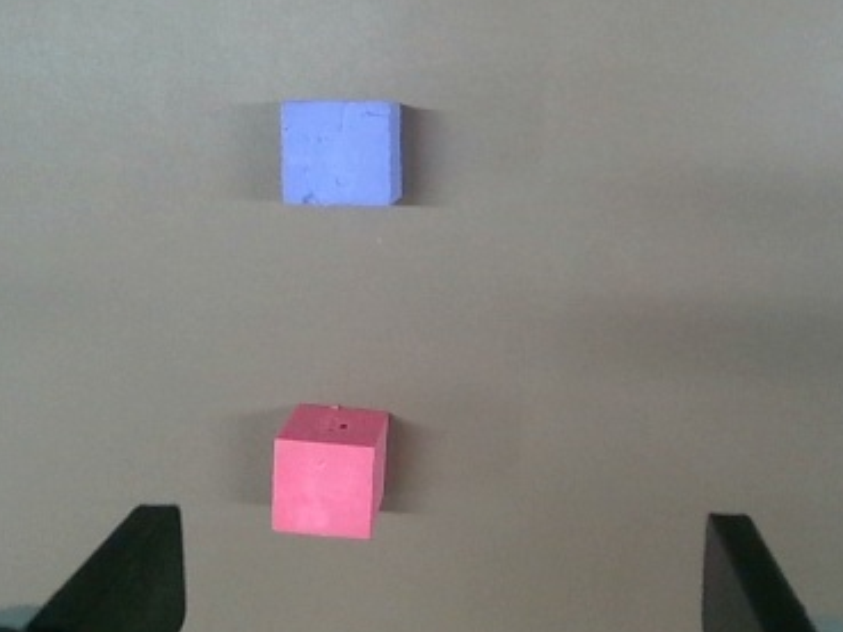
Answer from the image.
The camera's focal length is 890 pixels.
<question>Where is the purple block located at column 341, row 154 left-right relative to the gripper fingers, and how far? I need it in cm. Number only. Count left as positive.</question>
<answer>8</answer>
<question>Where is the pinkish-red block located at column 327, row 473 left-right relative to the gripper fingers, and how far? I need it in cm. Number only. Count left as positive.</question>
<answer>9</answer>
<question>The purple block located at column 341, row 154: how far above or below the gripper axis, as the wrist camera sees it? I need it in cm. Number only. Use signs: + is up.</question>
<answer>7</answer>
<question>depth from camera for the pinkish-red block located at column 327, row 473
I need it in cm. Number only.</question>
<answer>53</answer>
